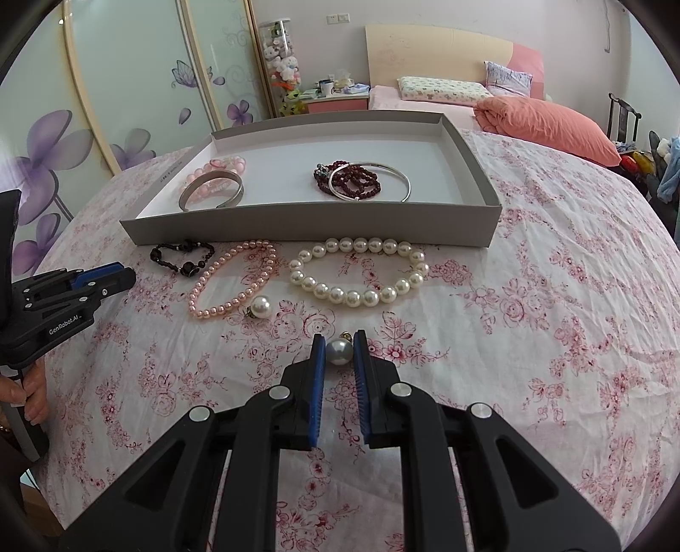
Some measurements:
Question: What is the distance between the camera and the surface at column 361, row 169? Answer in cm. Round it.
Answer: 22 cm

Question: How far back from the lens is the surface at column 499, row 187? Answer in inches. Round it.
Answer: 8 in

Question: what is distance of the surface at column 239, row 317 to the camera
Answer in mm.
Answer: 146 mm

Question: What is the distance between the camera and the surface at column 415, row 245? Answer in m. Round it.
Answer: 0.17 m

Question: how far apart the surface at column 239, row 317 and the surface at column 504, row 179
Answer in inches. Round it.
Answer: 10 in

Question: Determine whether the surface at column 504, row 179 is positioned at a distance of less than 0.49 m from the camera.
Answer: Yes

